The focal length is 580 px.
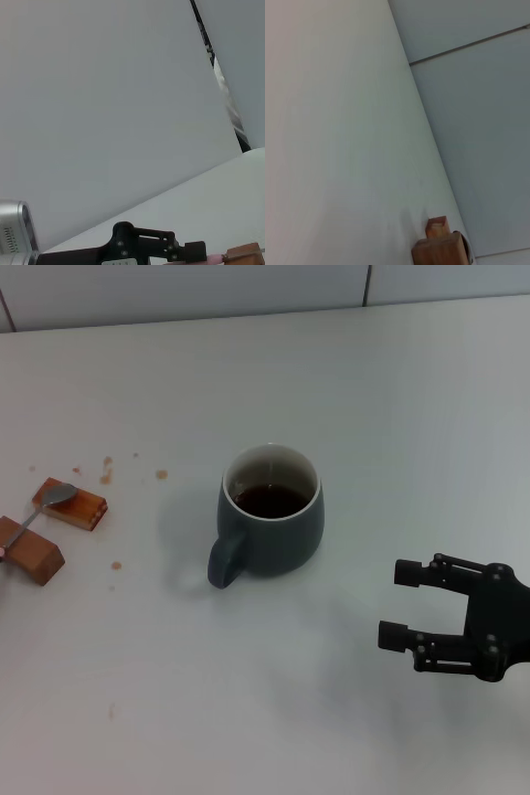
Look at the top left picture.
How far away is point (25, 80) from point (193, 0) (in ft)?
1.016

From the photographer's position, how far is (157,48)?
0.940m

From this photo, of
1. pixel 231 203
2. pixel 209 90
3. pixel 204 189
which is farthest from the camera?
pixel 209 90

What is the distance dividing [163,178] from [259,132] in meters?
0.180

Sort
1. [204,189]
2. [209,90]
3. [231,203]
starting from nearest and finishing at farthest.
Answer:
[231,203], [204,189], [209,90]

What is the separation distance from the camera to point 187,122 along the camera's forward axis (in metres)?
0.960

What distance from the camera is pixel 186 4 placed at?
95.5 centimetres

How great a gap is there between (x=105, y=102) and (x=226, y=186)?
0.230 meters

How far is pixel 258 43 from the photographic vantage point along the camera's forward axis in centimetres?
86.8

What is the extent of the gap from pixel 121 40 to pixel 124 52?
1.8 cm

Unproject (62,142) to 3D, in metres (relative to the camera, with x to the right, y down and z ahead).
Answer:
(-0.105, 0.015, 0.895)

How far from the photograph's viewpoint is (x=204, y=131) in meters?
0.969

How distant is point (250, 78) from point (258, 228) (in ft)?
1.186

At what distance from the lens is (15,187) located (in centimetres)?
87.5

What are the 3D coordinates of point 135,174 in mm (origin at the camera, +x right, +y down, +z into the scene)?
(5, 67, 932)

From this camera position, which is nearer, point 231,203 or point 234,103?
point 231,203

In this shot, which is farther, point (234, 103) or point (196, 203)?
point (234, 103)

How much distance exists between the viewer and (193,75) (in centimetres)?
96.1

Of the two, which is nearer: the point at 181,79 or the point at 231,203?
the point at 231,203

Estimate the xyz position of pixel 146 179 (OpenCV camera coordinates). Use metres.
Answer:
(0.022, 0.075, 0.938)

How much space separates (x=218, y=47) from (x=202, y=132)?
0.473 feet

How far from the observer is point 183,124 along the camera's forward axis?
3.140 ft

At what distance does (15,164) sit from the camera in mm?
875
